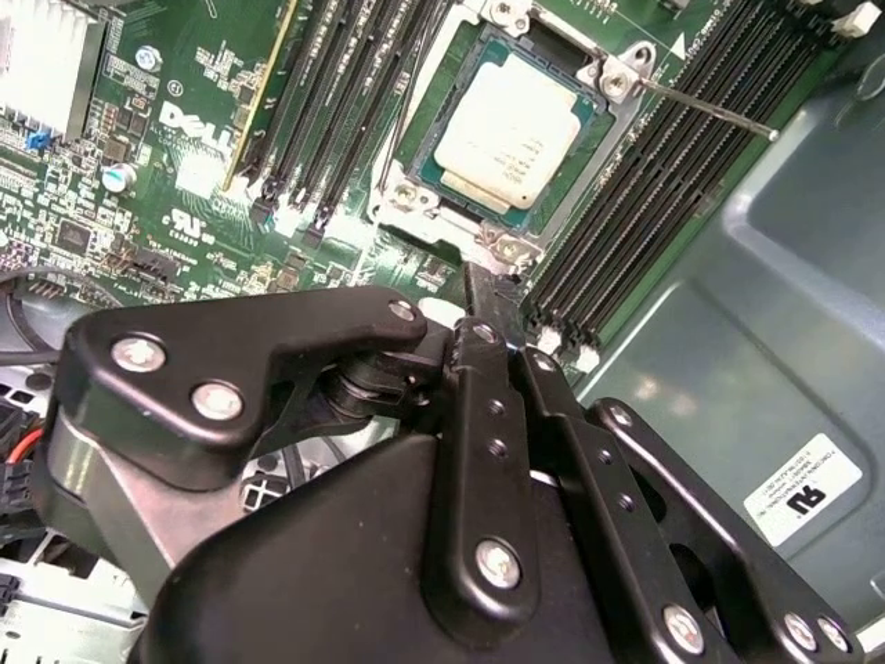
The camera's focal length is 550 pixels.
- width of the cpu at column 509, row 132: 4.3 cm
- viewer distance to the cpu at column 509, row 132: 19.4 cm
